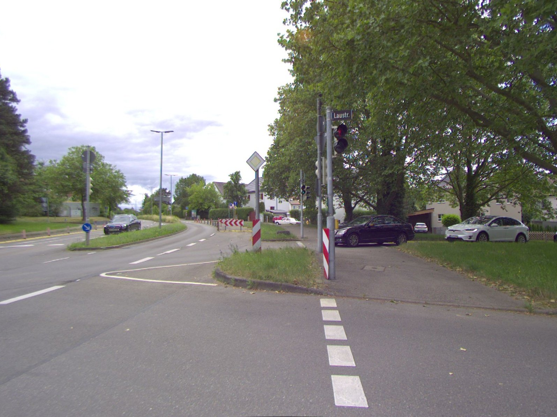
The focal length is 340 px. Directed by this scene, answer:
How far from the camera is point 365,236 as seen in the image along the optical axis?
15.3m

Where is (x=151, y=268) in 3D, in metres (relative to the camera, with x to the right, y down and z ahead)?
(-3.29, 1.50, 8.98)

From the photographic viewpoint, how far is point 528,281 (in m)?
6.03

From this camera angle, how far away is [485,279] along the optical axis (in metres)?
7.05

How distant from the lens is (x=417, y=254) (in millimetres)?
10491

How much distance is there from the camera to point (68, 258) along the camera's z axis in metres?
11.7

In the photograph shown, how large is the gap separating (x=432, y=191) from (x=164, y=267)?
40313 mm

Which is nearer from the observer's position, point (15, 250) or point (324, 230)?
point (324, 230)

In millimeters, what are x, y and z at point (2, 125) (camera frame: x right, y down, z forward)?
(-23077, -6720, 29373)

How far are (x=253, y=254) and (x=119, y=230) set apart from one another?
1777 cm

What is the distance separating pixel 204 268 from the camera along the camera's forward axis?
339 inches

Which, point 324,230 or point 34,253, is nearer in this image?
point 324,230

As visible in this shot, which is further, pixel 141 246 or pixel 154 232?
pixel 154 232

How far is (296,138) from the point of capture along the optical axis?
2407 cm

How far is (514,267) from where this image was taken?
25.6 ft

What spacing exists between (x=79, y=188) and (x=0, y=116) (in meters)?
35.8

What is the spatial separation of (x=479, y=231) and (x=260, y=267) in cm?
1510

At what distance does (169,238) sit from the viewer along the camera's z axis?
1997 cm

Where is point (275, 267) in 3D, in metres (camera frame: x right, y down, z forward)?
(-0.05, 1.17, 7.03)

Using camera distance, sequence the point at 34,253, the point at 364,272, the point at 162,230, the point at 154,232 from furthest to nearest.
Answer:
1. the point at 162,230
2. the point at 154,232
3. the point at 34,253
4. the point at 364,272

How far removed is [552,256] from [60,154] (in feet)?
227

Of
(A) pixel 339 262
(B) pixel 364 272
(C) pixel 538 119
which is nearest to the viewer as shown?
(B) pixel 364 272

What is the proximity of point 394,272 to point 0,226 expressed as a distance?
3939 centimetres
